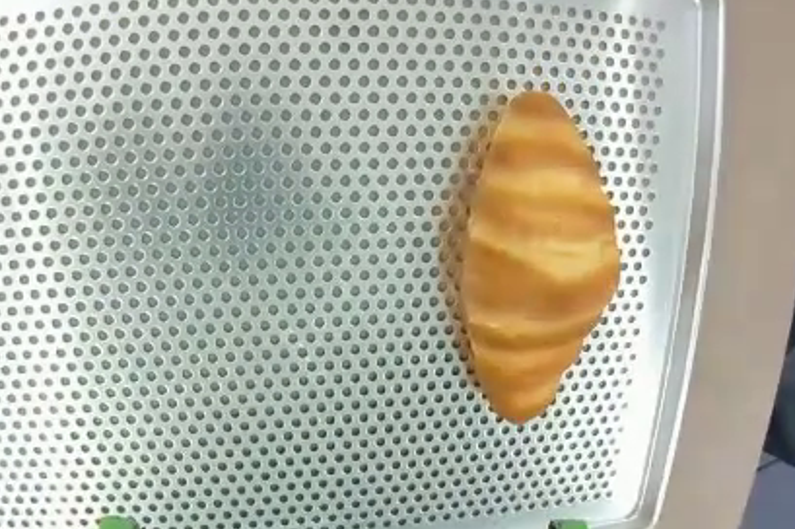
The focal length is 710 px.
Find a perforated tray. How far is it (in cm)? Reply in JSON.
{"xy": [150, 172], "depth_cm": 28.0}
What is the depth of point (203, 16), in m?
0.264
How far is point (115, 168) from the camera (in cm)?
27.8
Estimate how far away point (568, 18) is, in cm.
28.1
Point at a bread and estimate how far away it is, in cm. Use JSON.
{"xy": [539, 284], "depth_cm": 27.2}
